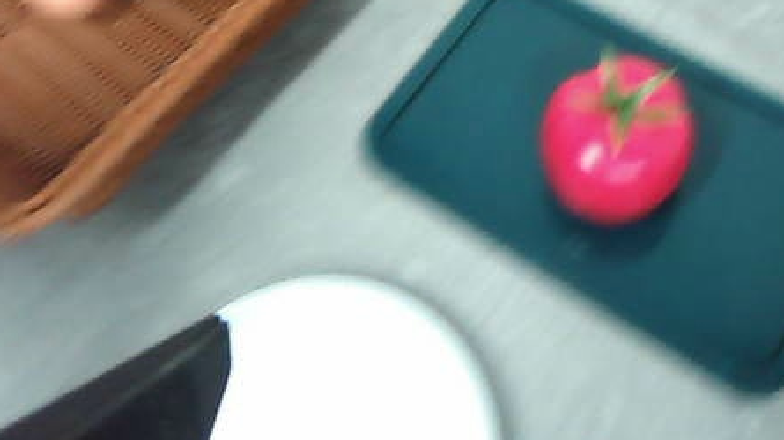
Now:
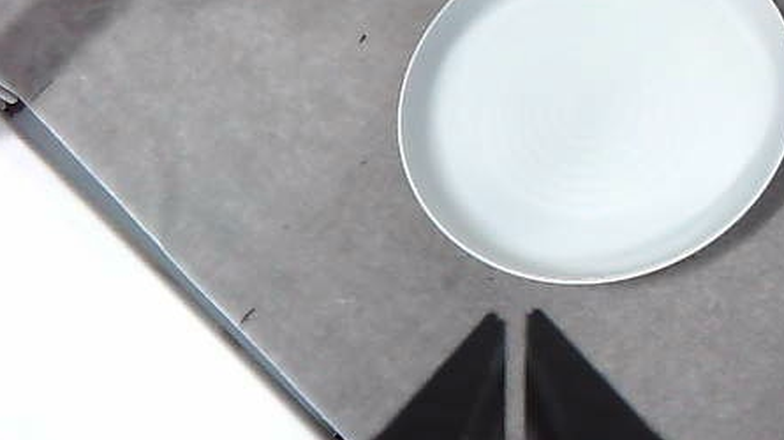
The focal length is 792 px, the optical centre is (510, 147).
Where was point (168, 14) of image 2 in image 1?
out of view
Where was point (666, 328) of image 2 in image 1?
out of view
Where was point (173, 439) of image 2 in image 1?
out of view
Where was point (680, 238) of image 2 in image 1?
out of view
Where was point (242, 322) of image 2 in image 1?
out of view
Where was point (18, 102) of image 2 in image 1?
out of view
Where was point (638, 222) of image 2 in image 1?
out of view
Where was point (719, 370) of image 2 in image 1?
out of view
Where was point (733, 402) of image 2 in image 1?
out of view
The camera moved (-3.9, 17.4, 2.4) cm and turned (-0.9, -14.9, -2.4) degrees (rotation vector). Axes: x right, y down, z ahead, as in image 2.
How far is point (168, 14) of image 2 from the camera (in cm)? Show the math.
Same point in image 1: out of view, so can't triangulate
Depth ~ 48.8 cm
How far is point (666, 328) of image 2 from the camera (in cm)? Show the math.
Same point in image 1: out of view, so can't triangulate
Depth ~ 33.1 cm
